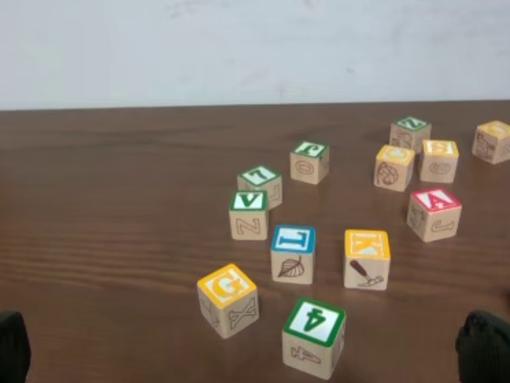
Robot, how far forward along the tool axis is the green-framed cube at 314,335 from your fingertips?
11.9 centimeters
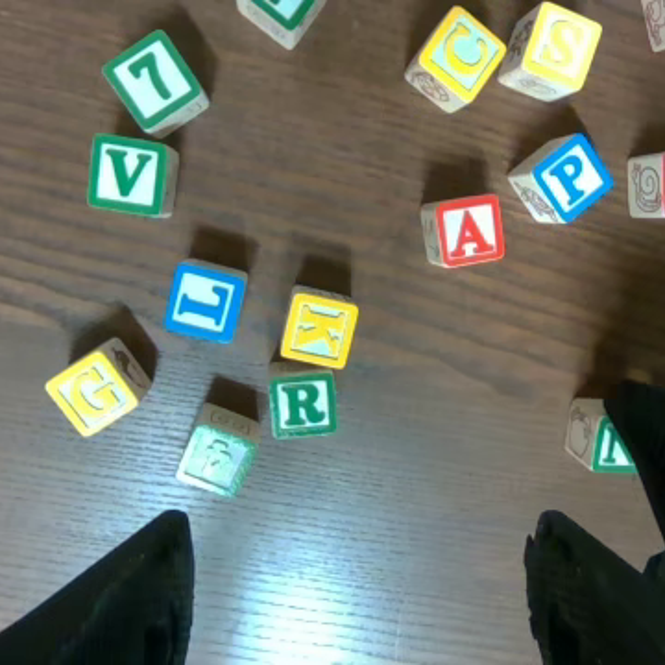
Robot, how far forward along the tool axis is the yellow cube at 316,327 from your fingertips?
17.3 centimeters
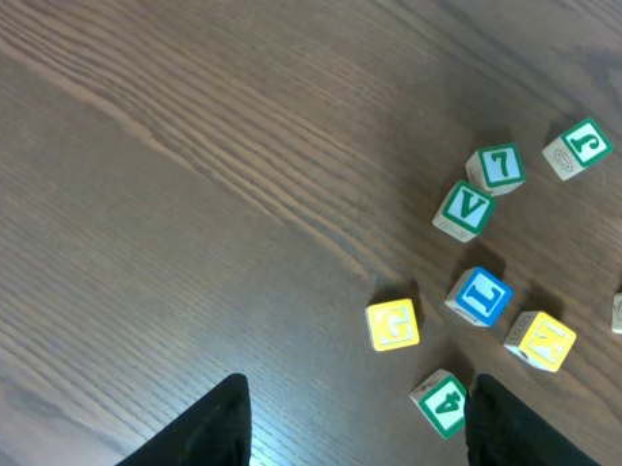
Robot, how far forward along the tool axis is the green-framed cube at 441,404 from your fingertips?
13.9 centimeters
